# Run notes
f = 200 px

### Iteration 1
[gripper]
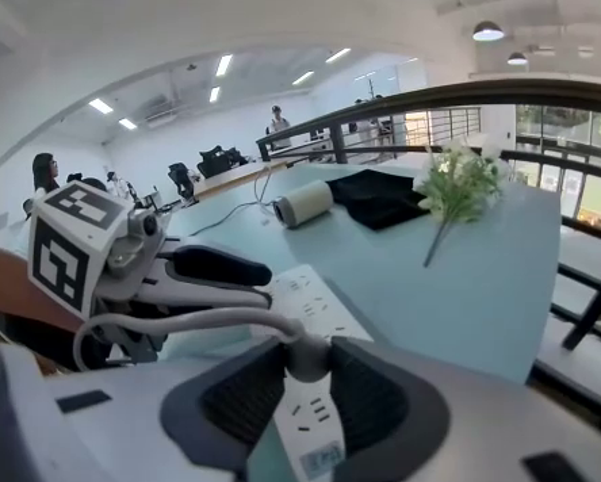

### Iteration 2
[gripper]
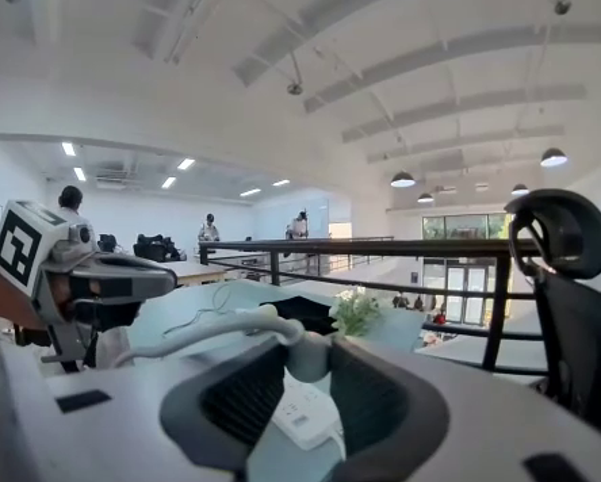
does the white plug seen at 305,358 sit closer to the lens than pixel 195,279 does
Yes.

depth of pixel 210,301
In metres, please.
Approximately 0.90 m.

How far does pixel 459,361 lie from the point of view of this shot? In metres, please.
Approximately 0.76 m.

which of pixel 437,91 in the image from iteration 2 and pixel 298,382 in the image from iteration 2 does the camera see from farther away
Pixel 437,91 in the image from iteration 2.

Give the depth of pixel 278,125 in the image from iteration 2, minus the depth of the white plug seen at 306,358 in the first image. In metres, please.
3.29 m.

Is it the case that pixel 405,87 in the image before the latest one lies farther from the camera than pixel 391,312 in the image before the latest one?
Yes.

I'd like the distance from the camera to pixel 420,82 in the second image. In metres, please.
Approximately 2.66 m.

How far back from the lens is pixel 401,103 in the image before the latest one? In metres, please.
Approximately 0.68 m.

